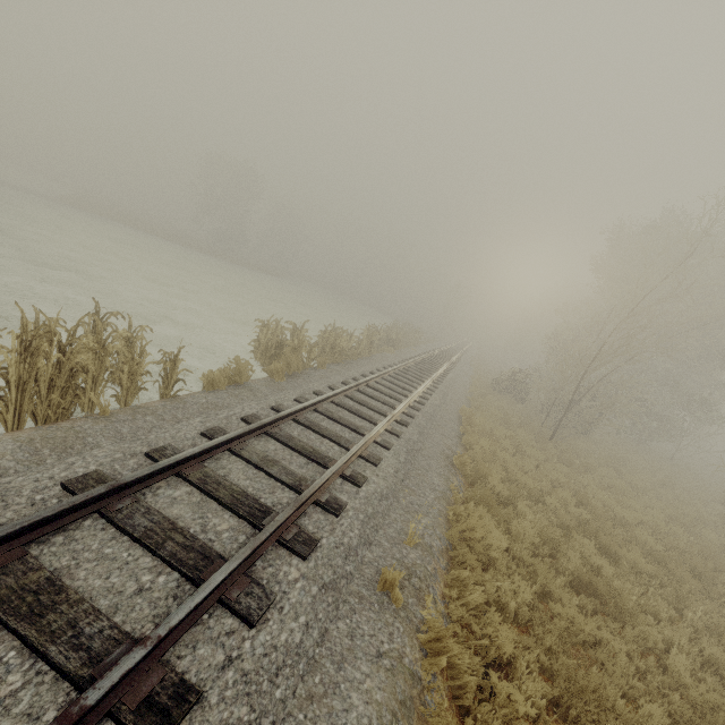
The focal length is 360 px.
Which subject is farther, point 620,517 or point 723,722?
point 620,517

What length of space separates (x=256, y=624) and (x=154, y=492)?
1.94 meters

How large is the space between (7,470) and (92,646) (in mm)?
2468

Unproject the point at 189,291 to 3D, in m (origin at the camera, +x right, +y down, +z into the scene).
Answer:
(-9.63, -3.95, 20.20)

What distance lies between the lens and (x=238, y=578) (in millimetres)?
3479

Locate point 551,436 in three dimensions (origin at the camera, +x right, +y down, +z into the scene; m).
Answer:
(8.73, 3.43, 16.78)

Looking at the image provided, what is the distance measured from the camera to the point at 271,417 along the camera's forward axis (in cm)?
663

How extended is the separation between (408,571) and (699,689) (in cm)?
426

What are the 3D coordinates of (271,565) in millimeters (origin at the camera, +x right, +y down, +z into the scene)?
(-971, 2166, 3861)

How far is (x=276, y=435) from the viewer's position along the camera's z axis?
6.45 m

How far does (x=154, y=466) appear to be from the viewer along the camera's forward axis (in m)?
4.25

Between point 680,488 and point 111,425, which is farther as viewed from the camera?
point 680,488

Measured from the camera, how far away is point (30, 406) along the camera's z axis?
5.36 m

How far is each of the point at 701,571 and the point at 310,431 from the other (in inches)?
402

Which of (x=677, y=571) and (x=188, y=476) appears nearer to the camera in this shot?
(x=188, y=476)

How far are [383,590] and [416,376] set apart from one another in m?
12.9

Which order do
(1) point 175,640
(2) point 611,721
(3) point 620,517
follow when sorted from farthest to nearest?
(3) point 620,517 > (2) point 611,721 > (1) point 175,640

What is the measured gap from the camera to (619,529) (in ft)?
32.1

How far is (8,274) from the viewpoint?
1152 centimetres

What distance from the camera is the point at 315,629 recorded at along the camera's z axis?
137 inches

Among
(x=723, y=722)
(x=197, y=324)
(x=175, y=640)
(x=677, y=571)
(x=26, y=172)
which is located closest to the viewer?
(x=175, y=640)

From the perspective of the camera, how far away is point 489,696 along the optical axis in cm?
422
